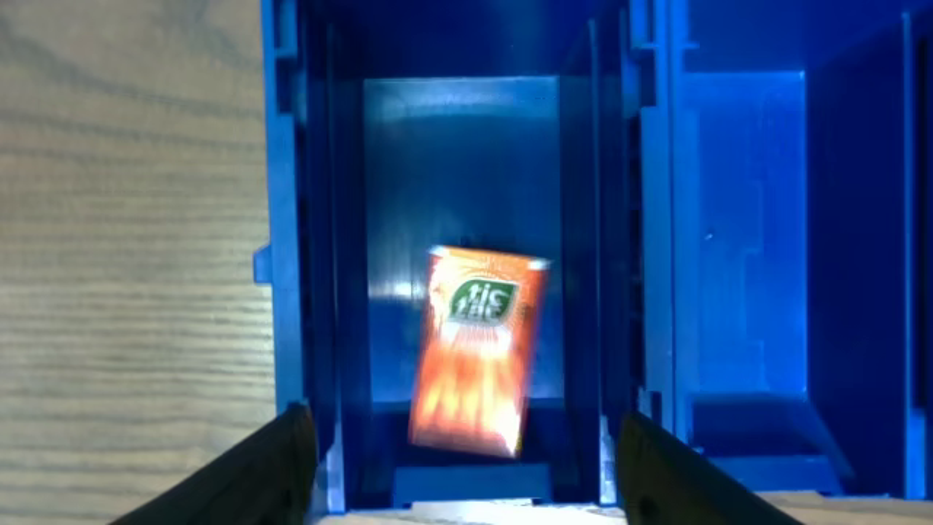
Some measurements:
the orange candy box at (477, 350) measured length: 0.072 meters
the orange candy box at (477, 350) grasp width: 0.038 meters
